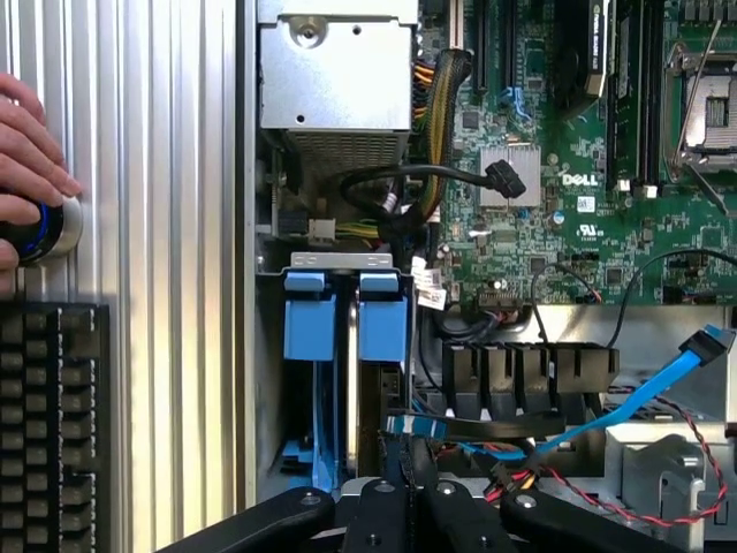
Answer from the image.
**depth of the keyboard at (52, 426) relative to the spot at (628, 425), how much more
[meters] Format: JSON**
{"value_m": 0.063}

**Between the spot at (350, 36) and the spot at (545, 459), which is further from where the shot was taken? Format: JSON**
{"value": "spot at (545, 459)"}

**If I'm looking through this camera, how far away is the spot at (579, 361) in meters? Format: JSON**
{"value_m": 0.266}

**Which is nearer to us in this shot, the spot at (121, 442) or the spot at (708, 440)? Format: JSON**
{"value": "spot at (708, 440)"}

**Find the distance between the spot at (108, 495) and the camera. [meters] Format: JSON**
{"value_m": 0.355}

